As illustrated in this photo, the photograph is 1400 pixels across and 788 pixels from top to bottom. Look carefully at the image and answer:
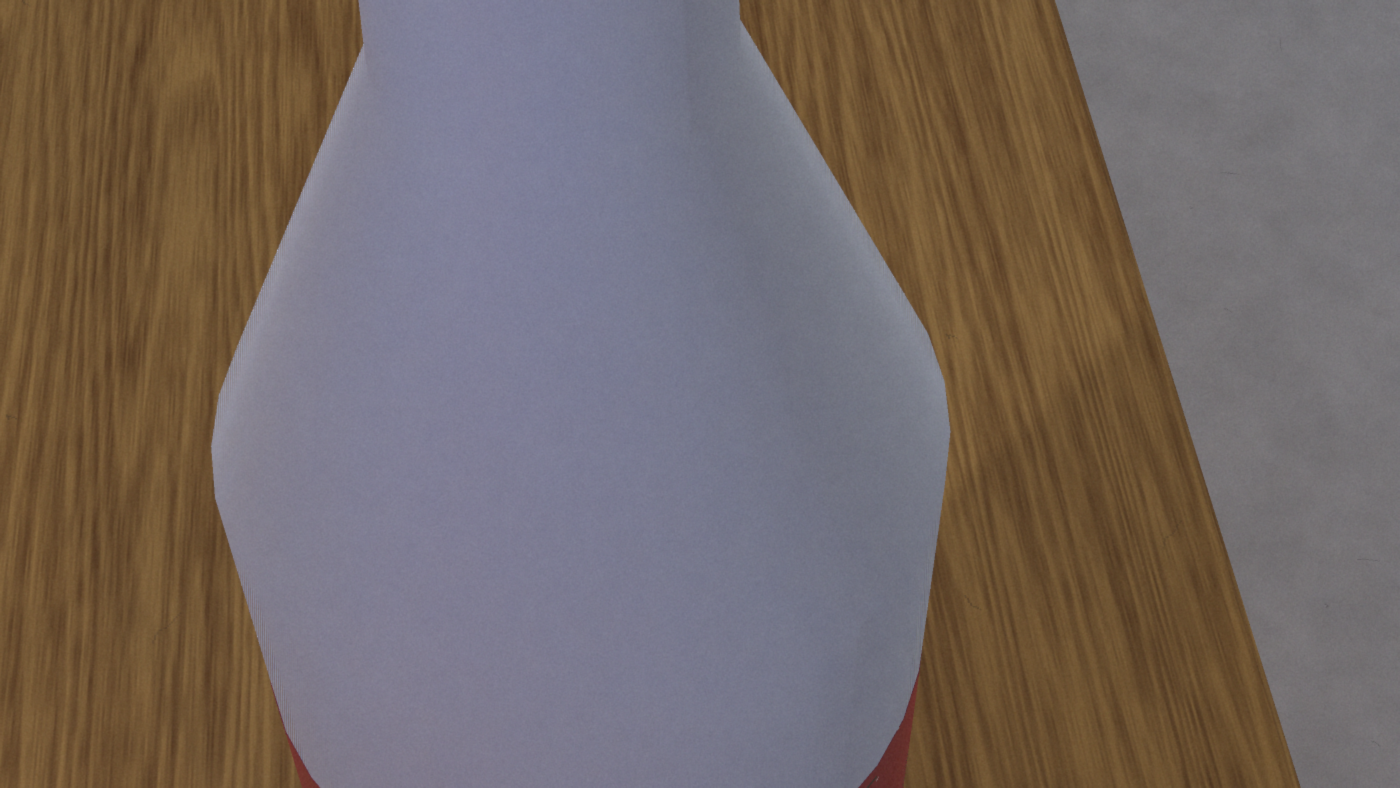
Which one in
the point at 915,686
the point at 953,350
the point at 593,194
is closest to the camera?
the point at 593,194

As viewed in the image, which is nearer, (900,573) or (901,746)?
(900,573)

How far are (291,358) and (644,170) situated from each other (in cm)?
4.2

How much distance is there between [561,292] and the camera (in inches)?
7.14

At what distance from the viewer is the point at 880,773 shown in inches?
9.63

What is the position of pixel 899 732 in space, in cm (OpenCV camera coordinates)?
(2.2, 3.8, 24.5)

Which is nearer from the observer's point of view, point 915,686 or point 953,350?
point 915,686

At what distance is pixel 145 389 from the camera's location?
46.8 cm

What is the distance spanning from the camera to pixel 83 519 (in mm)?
446

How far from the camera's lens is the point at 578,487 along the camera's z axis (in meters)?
0.19

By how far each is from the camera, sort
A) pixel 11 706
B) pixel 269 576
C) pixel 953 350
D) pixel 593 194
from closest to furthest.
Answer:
pixel 593 194
pixel 269 576
pixel 11 706
pixel 953 350

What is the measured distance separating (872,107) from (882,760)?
0.30 meters

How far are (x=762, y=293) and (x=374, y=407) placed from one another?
36 millimetres

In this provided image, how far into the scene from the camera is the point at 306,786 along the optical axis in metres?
0.25

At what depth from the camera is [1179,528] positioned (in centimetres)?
44.4

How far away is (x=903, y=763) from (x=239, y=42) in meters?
0.33

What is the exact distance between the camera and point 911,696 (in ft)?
0.81

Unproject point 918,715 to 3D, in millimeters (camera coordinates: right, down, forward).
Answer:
(42, 61, 417)

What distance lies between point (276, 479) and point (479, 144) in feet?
0.16

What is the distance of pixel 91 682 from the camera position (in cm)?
42.2

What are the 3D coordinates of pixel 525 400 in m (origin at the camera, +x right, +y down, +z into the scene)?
(-0.015, 0.001, 0.186)

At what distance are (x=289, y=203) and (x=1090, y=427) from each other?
18.8 centimetres
